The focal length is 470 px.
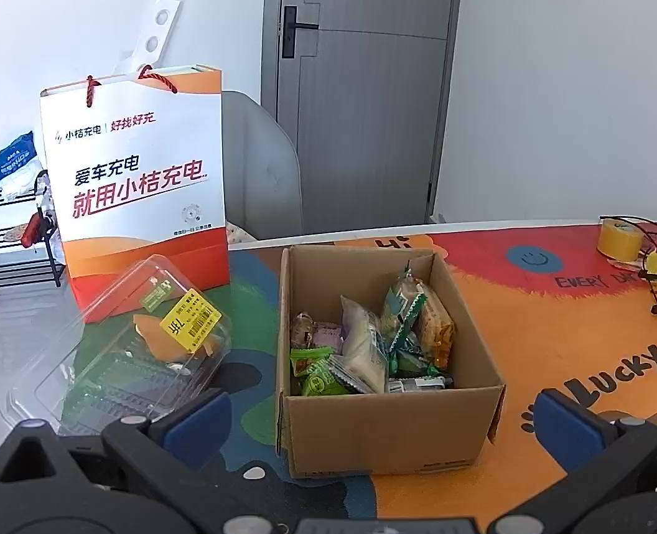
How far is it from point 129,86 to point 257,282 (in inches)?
11.60

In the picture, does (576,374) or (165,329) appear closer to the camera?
(165,329)

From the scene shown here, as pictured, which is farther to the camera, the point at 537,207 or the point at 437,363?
the point at 537,207

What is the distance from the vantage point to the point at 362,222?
2.36 metres

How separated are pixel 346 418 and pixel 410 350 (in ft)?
0.43

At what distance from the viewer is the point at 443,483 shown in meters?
0.33

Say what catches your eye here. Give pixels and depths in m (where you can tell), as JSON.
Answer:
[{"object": "open cardboard box", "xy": [389, 426], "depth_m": 0.302}, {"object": "orange-white paper bag", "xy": [134, 190], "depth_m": 0.472}, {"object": "clear plastic clamshell", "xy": [140, 345]}]

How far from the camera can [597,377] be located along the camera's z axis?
436 mm

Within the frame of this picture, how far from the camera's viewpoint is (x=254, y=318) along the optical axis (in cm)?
53.0

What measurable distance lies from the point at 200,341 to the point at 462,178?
1849 millimetres

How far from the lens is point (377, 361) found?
1.237ft

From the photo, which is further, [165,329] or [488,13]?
[488,13]

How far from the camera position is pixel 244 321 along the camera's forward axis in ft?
1.73

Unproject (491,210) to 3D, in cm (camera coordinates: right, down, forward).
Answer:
(66.6, -23.7, 182.1)

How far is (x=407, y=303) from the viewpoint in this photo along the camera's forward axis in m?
0.41

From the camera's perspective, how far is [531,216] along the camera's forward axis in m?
1.55

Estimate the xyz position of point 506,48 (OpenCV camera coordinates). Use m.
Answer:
(0.667, -0.860, 1.566)

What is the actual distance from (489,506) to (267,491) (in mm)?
175
